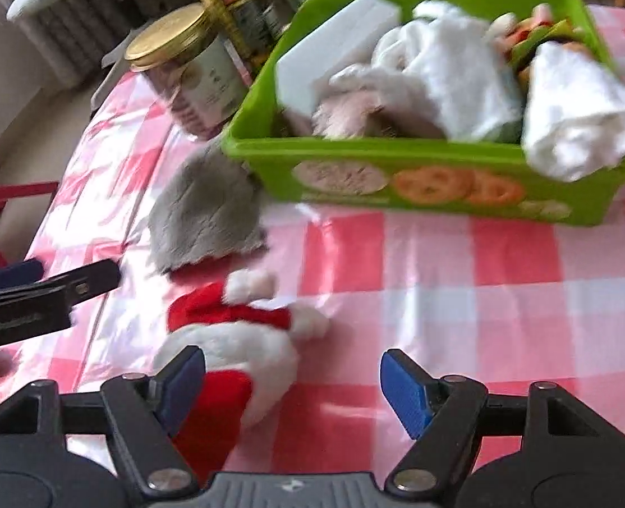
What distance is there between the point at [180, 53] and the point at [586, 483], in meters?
about 0.357 meters
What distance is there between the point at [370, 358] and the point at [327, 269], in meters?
about 0.066 meters
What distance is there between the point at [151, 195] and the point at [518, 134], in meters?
about 0.306 meters
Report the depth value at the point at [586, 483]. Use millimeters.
about 48 millimeters
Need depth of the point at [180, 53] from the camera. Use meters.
about 0.302 meters
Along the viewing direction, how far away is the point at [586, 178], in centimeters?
about 18.1 centimeters
